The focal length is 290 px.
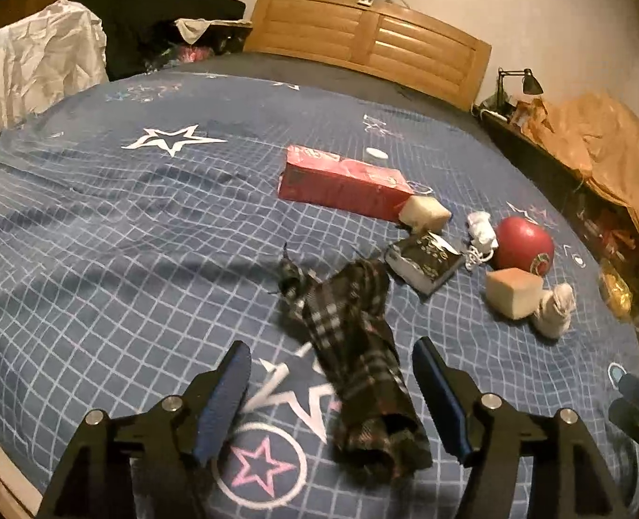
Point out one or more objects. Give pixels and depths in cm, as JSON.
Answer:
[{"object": "round red container", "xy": [524, 246], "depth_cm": 24.1}, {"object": "blue grid-patterned bedspread", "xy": [95, 227], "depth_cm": 18.4}]

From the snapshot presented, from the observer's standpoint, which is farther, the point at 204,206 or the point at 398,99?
the point at 398,99

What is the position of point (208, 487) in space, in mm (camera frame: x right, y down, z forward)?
(-50, 97, 89)

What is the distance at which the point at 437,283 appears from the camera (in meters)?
0.212

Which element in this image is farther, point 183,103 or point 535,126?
point 535,126

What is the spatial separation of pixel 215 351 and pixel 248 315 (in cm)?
3.1

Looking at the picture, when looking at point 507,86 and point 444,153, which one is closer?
point 444,153

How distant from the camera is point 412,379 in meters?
0.153

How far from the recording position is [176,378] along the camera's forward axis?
0.403 ft

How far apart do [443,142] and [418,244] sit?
540 millimetres

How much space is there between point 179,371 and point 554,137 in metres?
1.780

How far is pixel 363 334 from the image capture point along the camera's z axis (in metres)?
0.136

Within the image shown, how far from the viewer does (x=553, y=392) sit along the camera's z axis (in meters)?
0.156

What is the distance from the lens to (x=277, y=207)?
25.3 cm

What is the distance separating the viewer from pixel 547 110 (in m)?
1.117

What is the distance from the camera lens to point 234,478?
0.312 feet

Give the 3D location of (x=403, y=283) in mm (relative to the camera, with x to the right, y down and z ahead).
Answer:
(64, 18, 216)

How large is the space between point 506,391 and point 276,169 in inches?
12.02
